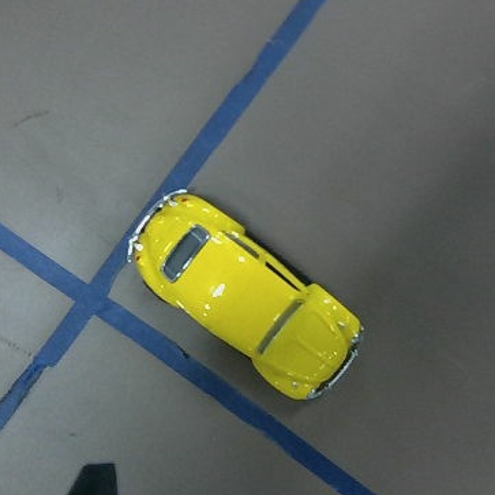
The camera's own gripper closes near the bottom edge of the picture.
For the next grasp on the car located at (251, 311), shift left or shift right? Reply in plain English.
The car located at (251, 311)? left.
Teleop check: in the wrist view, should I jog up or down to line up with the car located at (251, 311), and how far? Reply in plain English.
Roughly 0.025 m up.
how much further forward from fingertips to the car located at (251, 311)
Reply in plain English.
0.087 m along the approach axis.
